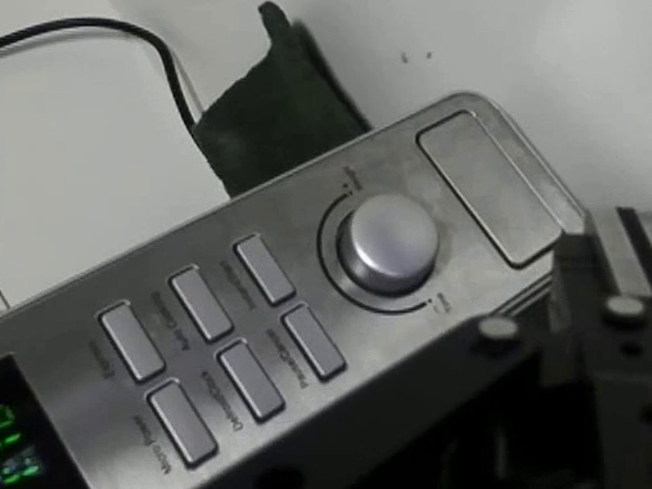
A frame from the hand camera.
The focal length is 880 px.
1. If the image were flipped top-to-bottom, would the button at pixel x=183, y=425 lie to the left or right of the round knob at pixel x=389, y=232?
Left
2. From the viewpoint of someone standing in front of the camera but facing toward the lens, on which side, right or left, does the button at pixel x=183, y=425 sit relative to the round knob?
Right
